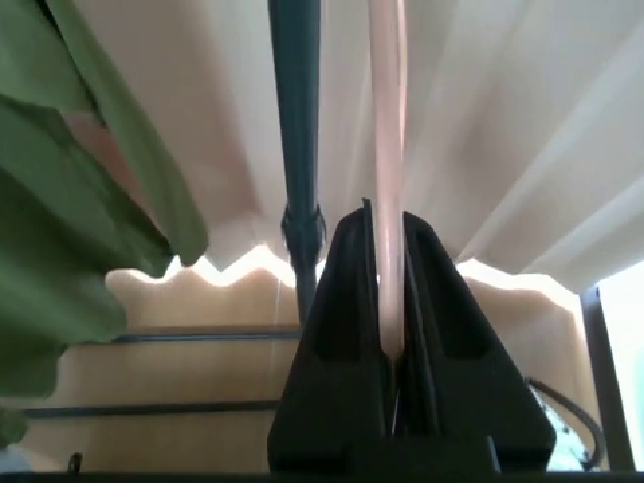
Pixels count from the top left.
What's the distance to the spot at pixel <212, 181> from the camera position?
0.693 m.
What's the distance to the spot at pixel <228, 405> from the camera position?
0.979 m.
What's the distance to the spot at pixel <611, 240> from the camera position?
0.878 m.
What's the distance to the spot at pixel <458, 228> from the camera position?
0.907 m.
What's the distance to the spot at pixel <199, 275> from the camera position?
1.072 m.
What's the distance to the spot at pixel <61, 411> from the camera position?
0.960 m.
